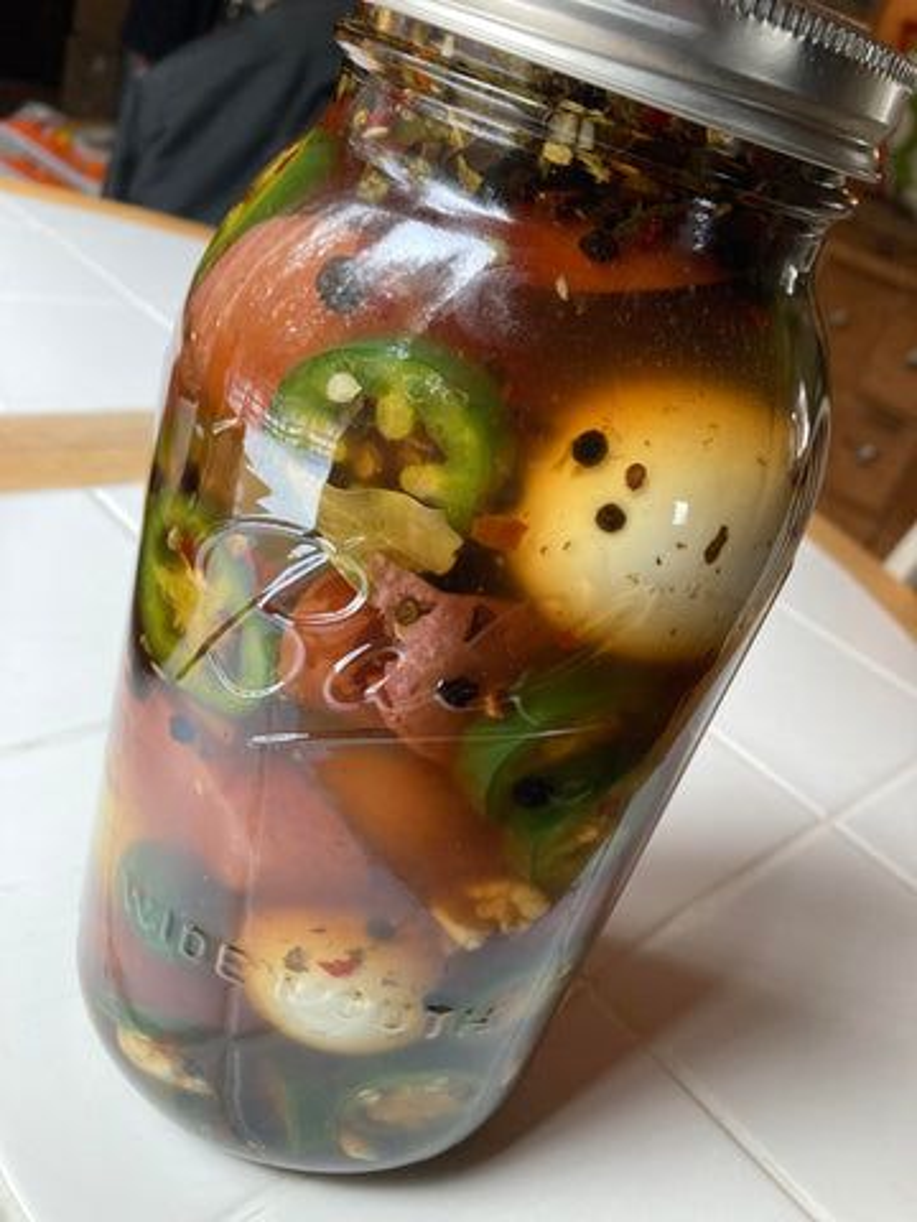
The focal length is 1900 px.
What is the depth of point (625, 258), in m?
0.296
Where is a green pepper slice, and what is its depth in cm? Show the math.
Location: (403, 421)
Edge pixels: (284, 383), (510, 459)
Size in pixels = sqrt((510 - 284)^2 + (459 - 383)^2) = 238 px
Actual size ≈ 3.7 cm
Distance from the camera = focal length * actual size / size in pixels = 1900 * 3.7 / 238 = 29.5 cm
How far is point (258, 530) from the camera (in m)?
0.315
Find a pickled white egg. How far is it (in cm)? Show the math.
Location: (655, 515)
Edge pixels: (571, 635), (742, 388)
Size in pixels = sqrt((742 - 571)^2 + (635 - 388)^2) = 300 px
Actual size ≈ 4.8 cm
Distance from the camera = focal length * actual size / size in pixels = 1900 * 4.8 / 300 = 30.4 cm
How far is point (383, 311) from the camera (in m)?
0.297
